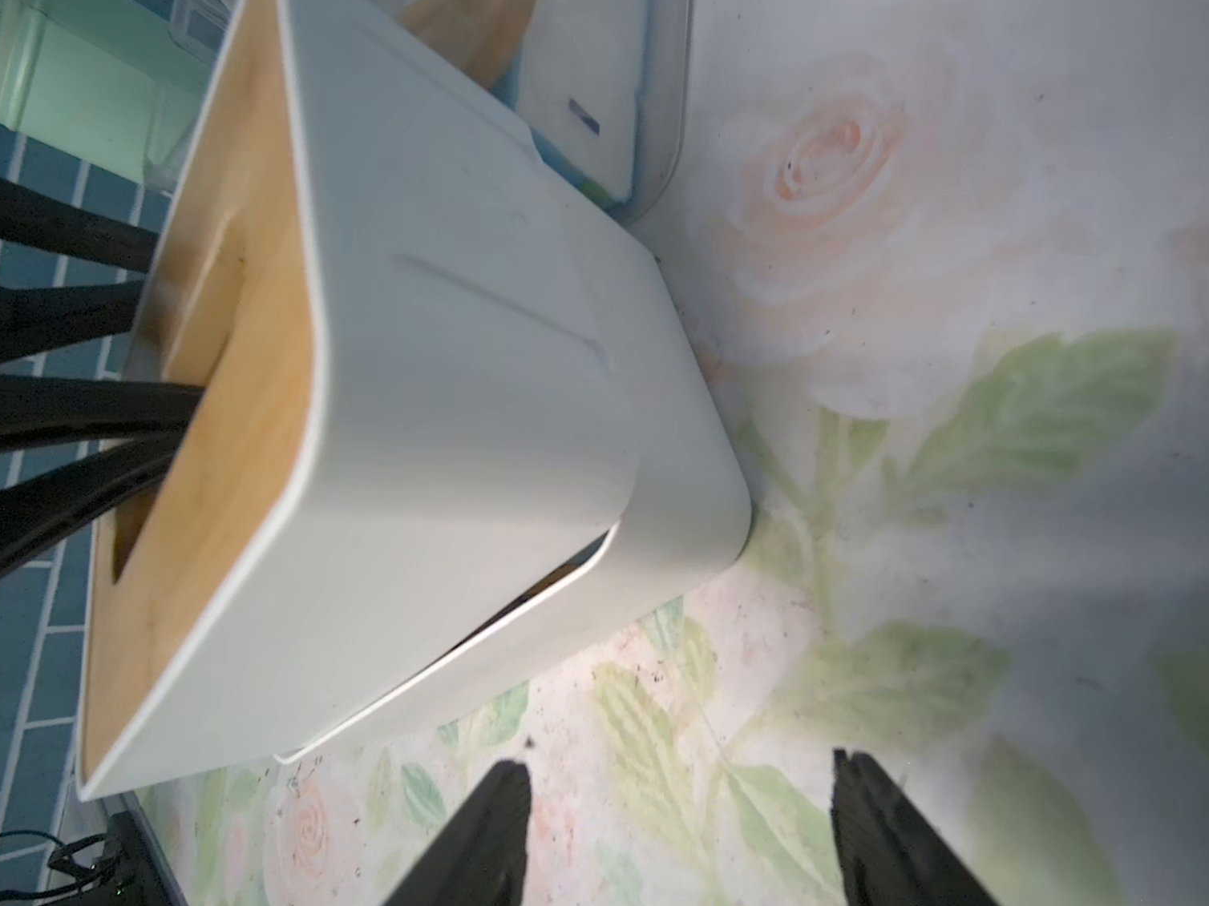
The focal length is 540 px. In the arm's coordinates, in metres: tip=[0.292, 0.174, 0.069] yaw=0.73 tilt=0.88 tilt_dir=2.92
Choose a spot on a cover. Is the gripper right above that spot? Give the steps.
Cover: at (432, 347)
Where the gripper would land: (802, 717)
Offset right in the image ≈ -0.011 m
Offset up in the image ≈ 0.062 m
Image right, in the arm's axes = (cos(yaw), sin(yaw)) = (cos(0.73), sin(0.73)) = (0.745, 0.667)
Image up, in the arm's axes = (-sin(yaw), cos(yaw)) = (-0.667, 0.745)
Move = offset right * image right + offset up * image up = -0.011 * (0.745, 0.667) + 0.062 * (-0.667, 0.745) = (-0.050, 0.039) m
Goal = tip + move = (0.292, 0.174) + (-0.050, 0.039) = (0.242, 0.213) m
Distance to move = sqrt((-0.050)^2 + 0.039^2) = 0.063 m
Lined up (within 0.02 m)? 0.063 >= 0.02, so no
